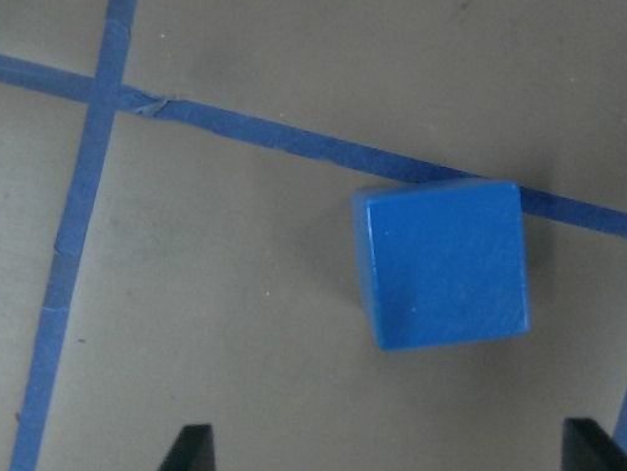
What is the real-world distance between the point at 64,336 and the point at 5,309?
0.079 feet

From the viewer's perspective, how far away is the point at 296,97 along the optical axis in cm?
21.7

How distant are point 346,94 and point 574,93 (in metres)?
0.09

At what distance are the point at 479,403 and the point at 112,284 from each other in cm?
15.3

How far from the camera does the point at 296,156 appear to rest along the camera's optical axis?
8.64 inches

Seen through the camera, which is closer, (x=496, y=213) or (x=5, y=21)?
(x=496, y=213)

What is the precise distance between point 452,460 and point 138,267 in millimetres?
148

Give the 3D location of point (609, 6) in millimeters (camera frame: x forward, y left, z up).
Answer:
(215, -114, 88)

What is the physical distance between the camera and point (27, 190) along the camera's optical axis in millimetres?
219

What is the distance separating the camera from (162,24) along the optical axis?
213 millimetres

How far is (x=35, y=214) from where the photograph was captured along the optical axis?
0.22 m

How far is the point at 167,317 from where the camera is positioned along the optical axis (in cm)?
22.6

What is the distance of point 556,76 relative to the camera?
21.8 centimetres

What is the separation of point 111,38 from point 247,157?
65 millimetres

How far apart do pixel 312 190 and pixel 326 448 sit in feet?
0.34

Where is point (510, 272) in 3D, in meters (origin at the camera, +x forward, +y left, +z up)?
(0.174, -0.061, -0.011)

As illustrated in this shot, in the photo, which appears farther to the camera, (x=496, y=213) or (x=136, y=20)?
(x=136, y=20)

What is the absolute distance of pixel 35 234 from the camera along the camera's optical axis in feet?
0.72

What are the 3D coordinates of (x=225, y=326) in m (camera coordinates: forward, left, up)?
(0.227, 0.034, -0.036)

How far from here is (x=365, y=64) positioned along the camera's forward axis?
216 mm
